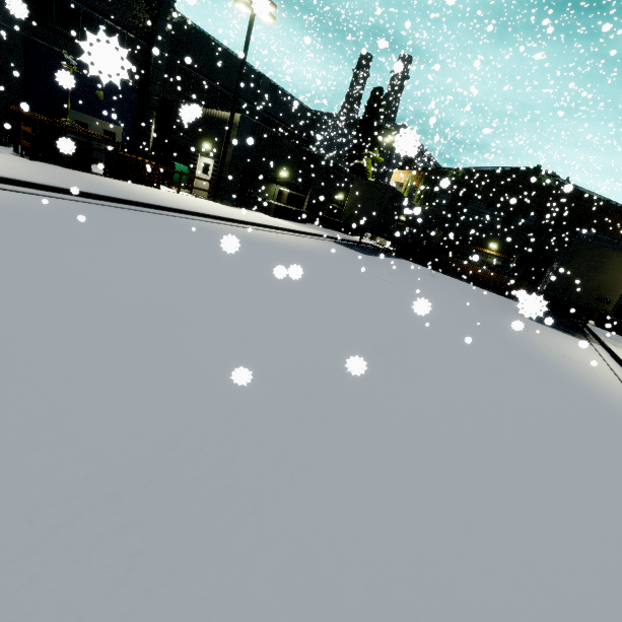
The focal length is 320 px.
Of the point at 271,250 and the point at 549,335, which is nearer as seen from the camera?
the point at 271,250

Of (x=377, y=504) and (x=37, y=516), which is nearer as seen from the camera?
(x=37, y=516)

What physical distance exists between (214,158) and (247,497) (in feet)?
68.5

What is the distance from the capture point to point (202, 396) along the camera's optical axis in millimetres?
3257

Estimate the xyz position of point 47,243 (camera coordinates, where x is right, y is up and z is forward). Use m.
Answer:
(-4.70, 1.21, 5.81)

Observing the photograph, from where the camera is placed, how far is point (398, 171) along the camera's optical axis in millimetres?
33861

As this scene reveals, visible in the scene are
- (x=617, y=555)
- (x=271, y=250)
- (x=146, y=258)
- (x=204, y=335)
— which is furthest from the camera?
(x=271, y=250)

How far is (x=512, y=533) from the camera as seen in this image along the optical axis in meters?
2.80

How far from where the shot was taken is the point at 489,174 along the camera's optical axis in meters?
29.3

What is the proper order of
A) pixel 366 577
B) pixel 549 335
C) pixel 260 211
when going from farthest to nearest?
pixel 260 211 > pixel 549 335 > pixel 366 577

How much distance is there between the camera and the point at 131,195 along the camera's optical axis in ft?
39.8

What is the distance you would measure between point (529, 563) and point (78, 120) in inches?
1026

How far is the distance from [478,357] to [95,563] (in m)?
7.46

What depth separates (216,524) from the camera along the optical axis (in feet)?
6.97

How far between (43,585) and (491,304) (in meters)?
18.4

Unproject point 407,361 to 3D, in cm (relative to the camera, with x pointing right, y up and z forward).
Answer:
(171, -90, 575)

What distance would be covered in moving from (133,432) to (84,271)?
3.71 meters

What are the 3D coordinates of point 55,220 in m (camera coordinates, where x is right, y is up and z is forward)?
(-5.65, 2.00, 7.21)

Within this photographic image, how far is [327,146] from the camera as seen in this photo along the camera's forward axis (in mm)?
55586

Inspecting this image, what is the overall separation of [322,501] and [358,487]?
40 cm

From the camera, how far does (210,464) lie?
2.53 metres

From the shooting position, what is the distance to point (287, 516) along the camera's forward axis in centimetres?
232

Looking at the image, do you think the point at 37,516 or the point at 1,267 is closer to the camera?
the point at 37,516
